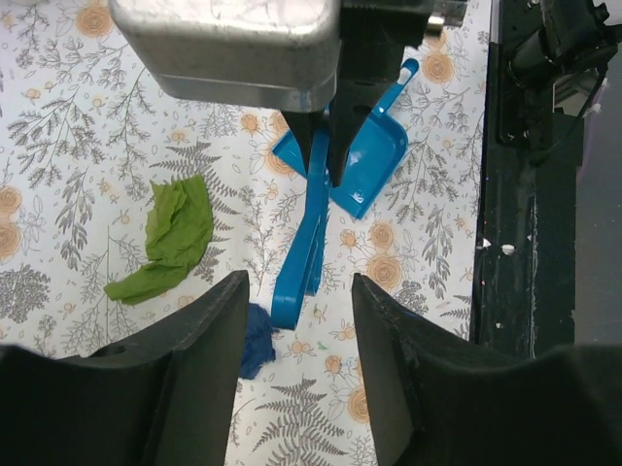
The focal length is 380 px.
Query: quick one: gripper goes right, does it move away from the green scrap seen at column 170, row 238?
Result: Yes.
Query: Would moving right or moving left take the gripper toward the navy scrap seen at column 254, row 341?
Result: Left.
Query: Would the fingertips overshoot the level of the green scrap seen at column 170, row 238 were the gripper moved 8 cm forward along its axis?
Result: No.
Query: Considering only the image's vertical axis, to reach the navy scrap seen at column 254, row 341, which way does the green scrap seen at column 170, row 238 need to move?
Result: Down.
